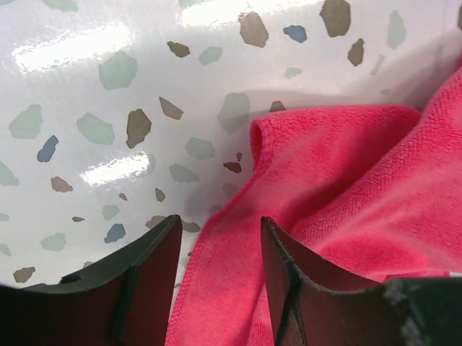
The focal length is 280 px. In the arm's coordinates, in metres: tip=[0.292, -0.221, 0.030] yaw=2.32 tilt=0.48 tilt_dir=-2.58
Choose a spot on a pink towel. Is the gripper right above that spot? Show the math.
Pink towel: pixel (359, 180)
Spot straight below the gripper: (218, 208)
Offset right in the picture: about 0.071 m
Offset up in the picture: about 0.023 m
Picture right, in the arm's axes = (cos(yaw), sin(yaw)) = (cos(2.32), sin(2.32)) = (-0.681, 0.732)
Picture up, in the arm's axes = (-sin(yaw), cos(yaw)) = (-0.732, -0.681)
Move = offset right * picture right + offset up * picture up = 0.071 * (-0.681, 0.732) + 0.023 * (-0.732, -0.681) = (-0.065, 0.036) m
New position = tip + move = (0.292, -0.221) + (-0.065, 0.036) = (0.227, -0.185) m
Length of the move = sqrt((-0.065)^2 + 0.036^2) = 0.074 m
Lined up (within 0.02 m)? 0.074 >= 0.02, so no
